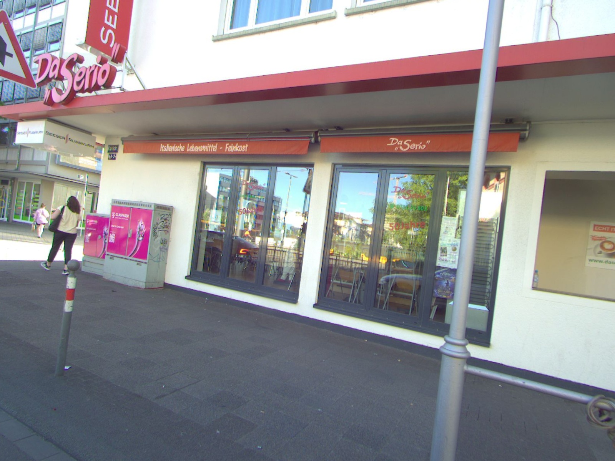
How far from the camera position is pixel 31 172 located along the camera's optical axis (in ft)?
82.2

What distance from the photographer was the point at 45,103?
7.59 m

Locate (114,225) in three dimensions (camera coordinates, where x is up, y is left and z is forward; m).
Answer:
(0.11, 4.26, 8.23)

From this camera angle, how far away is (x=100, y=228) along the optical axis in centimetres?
866

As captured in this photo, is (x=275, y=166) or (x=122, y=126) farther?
(x=122, y=126)

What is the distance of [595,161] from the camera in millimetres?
4827

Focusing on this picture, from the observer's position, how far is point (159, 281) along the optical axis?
7950 millimetres

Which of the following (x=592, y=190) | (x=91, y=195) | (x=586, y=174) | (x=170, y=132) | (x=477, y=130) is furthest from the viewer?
(x=91, y=195)

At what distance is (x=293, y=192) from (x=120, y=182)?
8.59 meters

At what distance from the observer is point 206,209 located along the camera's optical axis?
8.09m

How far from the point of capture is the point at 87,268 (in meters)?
8.89

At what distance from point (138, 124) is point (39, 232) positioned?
14600 mm

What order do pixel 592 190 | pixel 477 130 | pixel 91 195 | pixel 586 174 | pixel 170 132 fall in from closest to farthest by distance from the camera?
1. pixel 477 130
2. pixel 586 174
3. pixel 592 190
4. pixel 170 132
5. pixel 91 195

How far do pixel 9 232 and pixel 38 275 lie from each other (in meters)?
14.7

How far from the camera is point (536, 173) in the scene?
16.8 feet

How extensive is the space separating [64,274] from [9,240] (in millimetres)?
9802

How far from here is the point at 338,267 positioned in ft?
23.3

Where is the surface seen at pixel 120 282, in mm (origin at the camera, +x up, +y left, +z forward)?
(-1079, 4021, 8008)

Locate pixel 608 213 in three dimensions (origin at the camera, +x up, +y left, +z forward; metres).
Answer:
(0.27, -4.93, 6.38)

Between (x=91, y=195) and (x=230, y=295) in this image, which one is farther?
(x=91, y=195)

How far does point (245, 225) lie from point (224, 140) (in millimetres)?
7624

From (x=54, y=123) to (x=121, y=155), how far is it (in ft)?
4.95

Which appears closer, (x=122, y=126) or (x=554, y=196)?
(x=554, y=196)
